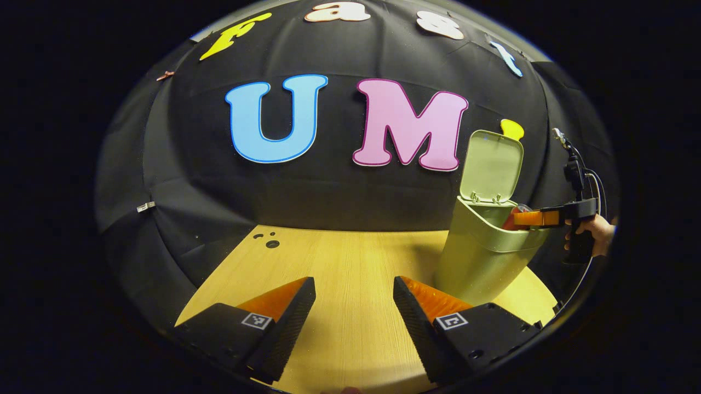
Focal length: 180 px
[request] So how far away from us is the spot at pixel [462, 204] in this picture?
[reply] 33.0 centimetres
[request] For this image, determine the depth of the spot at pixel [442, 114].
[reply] 40.5 centimetres
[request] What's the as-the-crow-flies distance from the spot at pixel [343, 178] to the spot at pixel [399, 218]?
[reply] 27.2 centimetres
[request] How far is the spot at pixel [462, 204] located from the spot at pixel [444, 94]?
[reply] 37.2 centimetres
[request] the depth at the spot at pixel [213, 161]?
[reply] 44.0 centimetres
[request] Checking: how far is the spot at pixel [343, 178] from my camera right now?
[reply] 52.5 centimetres
